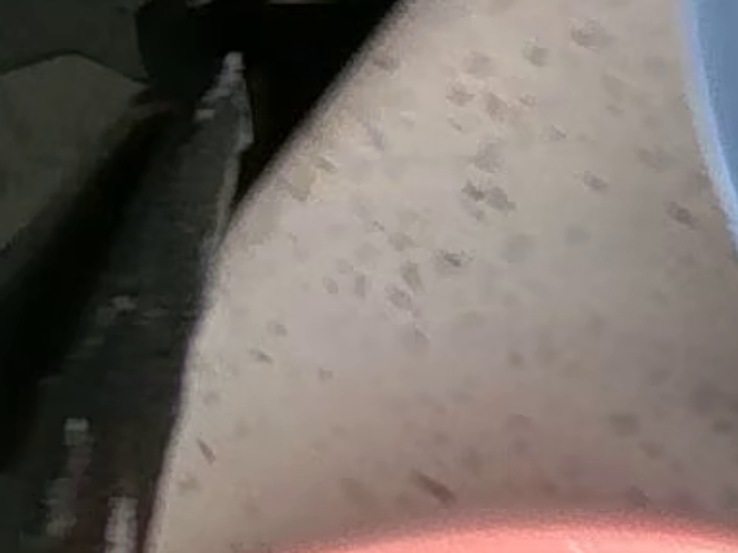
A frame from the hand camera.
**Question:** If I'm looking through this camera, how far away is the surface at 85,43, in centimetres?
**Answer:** 15.0 cm

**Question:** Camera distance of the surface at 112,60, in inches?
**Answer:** 5.9 in

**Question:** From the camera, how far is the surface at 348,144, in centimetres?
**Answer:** 15.5 cm

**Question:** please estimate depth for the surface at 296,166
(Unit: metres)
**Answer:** 0.156 m

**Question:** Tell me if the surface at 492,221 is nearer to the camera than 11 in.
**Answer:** yes

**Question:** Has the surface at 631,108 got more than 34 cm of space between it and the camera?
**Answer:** no

